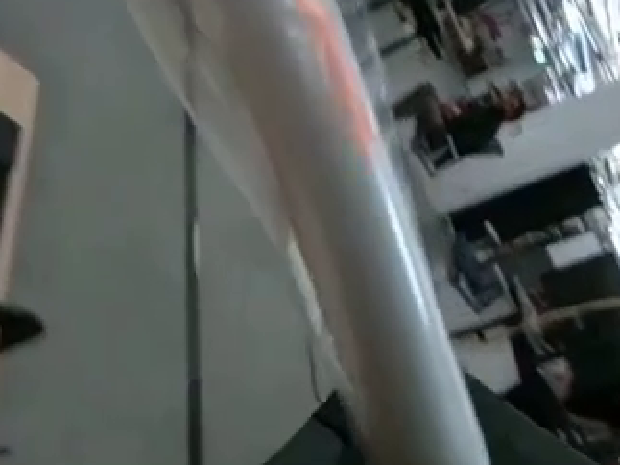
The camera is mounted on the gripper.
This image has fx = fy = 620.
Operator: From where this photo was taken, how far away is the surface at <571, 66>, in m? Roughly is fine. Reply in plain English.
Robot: In camera coordinates, the surface at <571, 66> has a depth of 4.8 m.
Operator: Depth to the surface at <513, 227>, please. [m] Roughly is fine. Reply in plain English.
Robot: From where the picture was taken, the surface at <513, 227> is about 4.9 m away.
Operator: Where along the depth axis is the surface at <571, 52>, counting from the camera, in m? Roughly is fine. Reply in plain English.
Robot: In this image, the depth of the surface at <571, 52> is roughly 4.8 m.
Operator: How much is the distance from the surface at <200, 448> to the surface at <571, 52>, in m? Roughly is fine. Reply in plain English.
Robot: Between the surface at <200, 448> and the surface at <571, 52>, the distance is 4.2 m.
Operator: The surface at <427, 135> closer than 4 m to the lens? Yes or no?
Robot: no
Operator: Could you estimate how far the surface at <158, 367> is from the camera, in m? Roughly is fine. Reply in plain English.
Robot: The depth of the surface at <158, 367> is 2.1 m.
